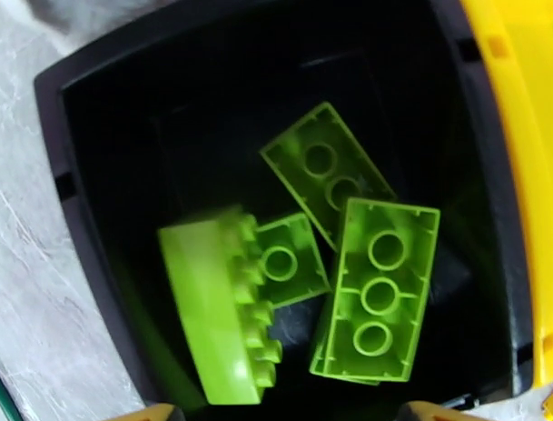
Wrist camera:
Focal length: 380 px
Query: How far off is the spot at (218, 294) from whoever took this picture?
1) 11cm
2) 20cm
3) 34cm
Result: 1
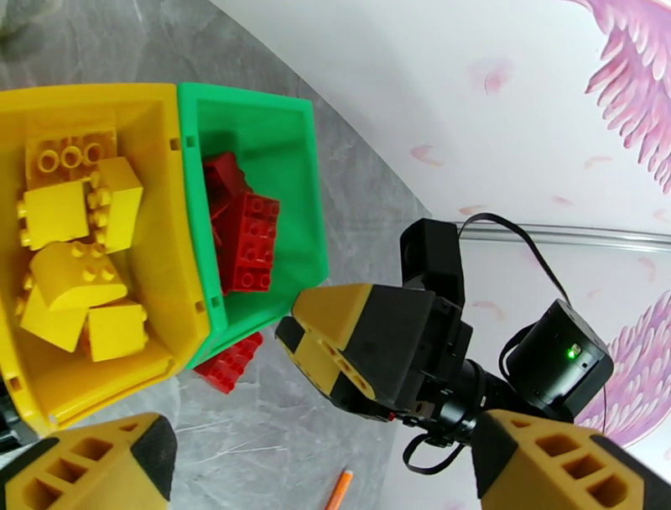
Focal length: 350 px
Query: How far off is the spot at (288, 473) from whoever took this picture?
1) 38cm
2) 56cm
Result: 1
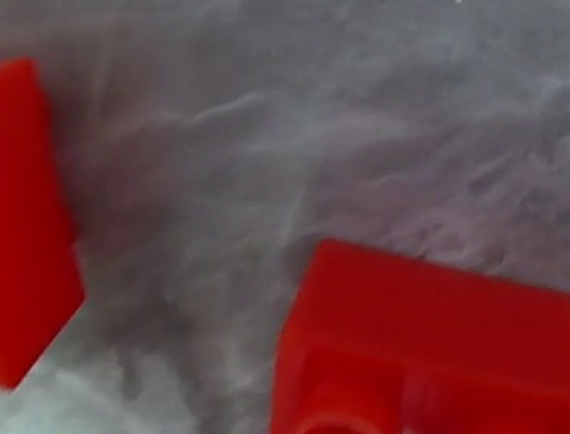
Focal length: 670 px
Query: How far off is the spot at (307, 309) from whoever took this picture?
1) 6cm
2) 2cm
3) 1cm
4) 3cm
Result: 1
